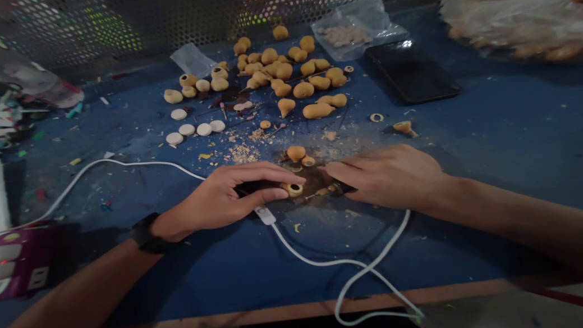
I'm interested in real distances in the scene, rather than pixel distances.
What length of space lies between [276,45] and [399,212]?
446 millimetres

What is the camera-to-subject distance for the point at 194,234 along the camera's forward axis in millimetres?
206

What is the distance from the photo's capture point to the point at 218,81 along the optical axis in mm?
290

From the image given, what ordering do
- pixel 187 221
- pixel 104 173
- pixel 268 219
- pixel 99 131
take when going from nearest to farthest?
pixel 187 221 → pixel 268 219 → pixel 104 173 → pixel 99 131

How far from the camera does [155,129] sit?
277 mm

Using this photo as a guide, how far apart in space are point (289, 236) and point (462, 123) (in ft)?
1.01

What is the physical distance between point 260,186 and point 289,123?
0.443 feet

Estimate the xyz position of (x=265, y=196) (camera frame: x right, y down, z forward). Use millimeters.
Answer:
(-28, 45, 185)

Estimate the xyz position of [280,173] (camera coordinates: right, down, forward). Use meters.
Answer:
(-0.012, 0.012, 0.182)

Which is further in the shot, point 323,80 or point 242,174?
point 323,80

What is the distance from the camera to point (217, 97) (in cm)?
30.3

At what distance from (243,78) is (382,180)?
319 millimetres

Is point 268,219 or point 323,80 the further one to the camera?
point 323,80

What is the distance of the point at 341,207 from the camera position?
0.756 feet

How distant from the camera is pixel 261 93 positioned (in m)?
0.31

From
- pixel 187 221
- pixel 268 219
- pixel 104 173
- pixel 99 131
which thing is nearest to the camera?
pixel 187 221

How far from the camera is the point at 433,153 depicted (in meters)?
0.27

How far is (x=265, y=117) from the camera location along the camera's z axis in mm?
286

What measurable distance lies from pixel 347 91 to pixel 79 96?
515 millimetres

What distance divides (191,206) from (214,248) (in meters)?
0.09

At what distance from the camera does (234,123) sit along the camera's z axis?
280mm

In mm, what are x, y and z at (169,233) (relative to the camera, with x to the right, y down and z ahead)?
(-122, 92, 160)

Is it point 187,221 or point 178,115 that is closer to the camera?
point 187,221
